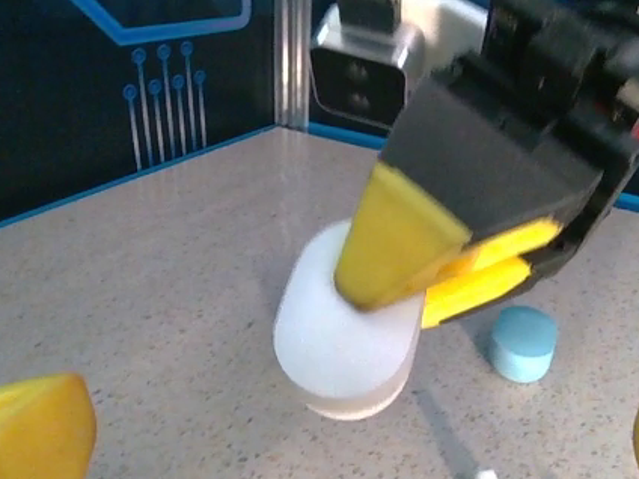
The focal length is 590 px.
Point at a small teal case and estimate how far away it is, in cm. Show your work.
Position in the image: (523, 342)
Edge pixels: (489, 335), (554, 353)
Size in pixels = √((554 - 489)² + (353 - 335)²) = 67 px
True size ≈ 4.1 cm
Distance = focal length · true size / size in pixels = 590 · 4.1 / 67 = 36.1 cm
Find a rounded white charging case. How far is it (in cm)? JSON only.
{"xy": [342, 342], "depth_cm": 15.9}
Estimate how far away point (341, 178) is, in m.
0.689
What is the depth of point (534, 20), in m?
0.173
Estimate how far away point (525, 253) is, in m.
0.198
